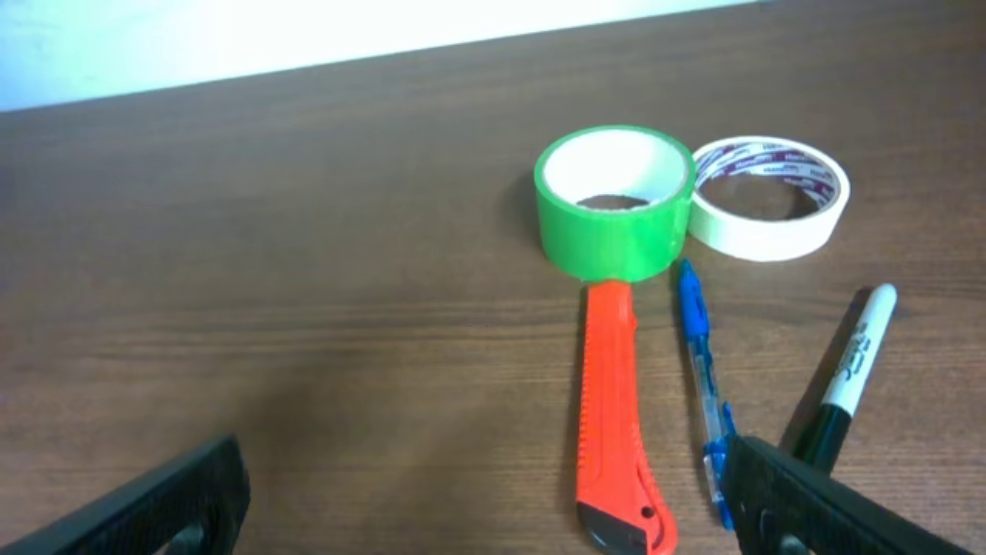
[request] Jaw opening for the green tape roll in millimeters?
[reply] 80 millimeters, roughly.
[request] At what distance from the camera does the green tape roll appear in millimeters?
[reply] It's 321 millimeters away.
